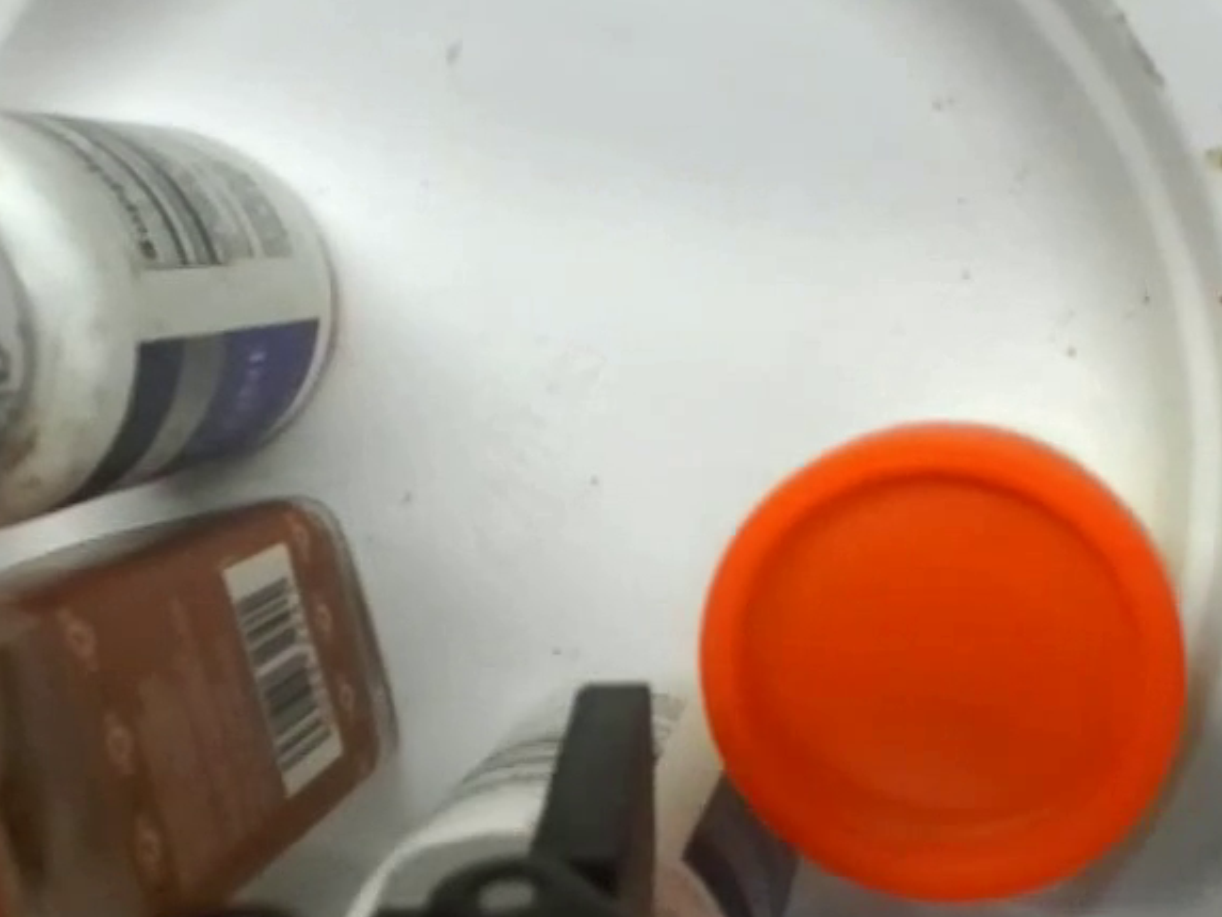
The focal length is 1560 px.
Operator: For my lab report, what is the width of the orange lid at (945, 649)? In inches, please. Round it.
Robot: It's about 2in across.
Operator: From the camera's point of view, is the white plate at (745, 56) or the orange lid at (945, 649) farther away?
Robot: It would be the white plate.
